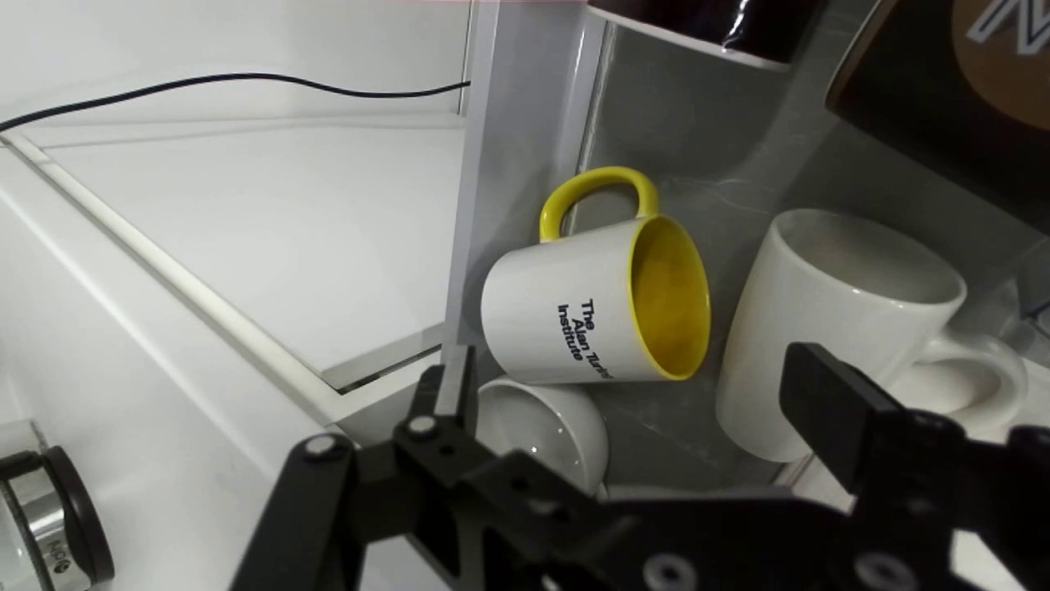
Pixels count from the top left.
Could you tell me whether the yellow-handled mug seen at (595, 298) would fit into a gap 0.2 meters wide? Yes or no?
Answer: yes
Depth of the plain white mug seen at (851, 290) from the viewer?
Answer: The plain white mug seen at (851, 290) sits 0.196 meters from the camera.
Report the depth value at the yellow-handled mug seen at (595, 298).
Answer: The yellow-handled mug seen at (595, 298) appears at a camera distance of 0.257 meters.
